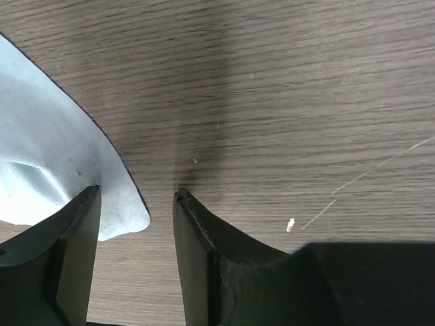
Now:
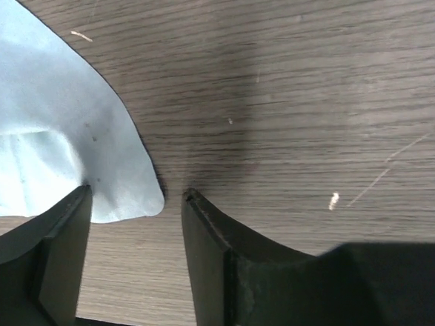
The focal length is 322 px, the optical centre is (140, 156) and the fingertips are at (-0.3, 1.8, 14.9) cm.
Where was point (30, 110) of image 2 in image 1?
[13, 142]
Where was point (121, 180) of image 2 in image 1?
[107, 204]
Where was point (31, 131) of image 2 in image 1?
[15, 162]
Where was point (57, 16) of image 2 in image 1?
[36, 50]
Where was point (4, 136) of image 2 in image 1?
out of view
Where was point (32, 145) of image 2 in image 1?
[17, 175]
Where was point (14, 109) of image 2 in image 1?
out of view
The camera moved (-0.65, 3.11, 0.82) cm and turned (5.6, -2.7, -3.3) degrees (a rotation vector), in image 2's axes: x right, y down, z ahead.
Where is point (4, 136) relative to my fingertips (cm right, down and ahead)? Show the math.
In image 1: out of view, so can't triangulate
Depth by eye ≈ 15.8 cm
Right of the camera = (x - centre x) × depth / focal length = (4 - 140) × 15.8 / 322 = -6.7 cm
Down from the camera = (y - centre y) × depth / focal length = (136 - 156) × 15.8 / 322 = -1.0 cm
From the fingertips = (right, down, depth) - fingertips = (-6.7, -1.0, 15.8) - (-0.3, 1.8, 14.9) = (-6.4, -2.8, 0.9) cm
Between the fingers? no
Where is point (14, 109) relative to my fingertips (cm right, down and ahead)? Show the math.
In image 1: out of view, so can't triangulate
Depth by eye ≈ 14.7 cm
Right of the camera = (x - centre x) × depth / focal length = (14 - 140) × 14.7 / 322 = -5.8 cm
Down from the camera = (y - centre y) × depth / focal length = (109 - 156) × 14.7 / 322 = -2.1 cm
From the fingertips = (right, down, depth) - fingertips = (-5.8, -2.1, 14.7) - (-0.3, 1.8, 14.9) = (-5.5, -3.9, -0.2) cm
Between the fingers? no
